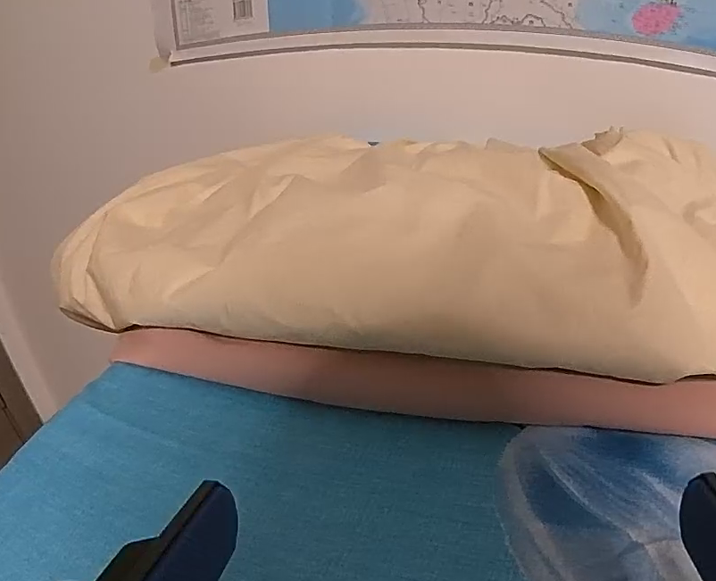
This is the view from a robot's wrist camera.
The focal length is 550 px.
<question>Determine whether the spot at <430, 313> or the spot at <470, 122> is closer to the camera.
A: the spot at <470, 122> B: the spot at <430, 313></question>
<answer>B</answer>
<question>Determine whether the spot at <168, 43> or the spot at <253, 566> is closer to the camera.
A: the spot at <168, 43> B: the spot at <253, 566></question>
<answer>B</answer>
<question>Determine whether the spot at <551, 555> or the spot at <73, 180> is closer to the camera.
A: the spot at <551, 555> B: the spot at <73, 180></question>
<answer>A</answer>
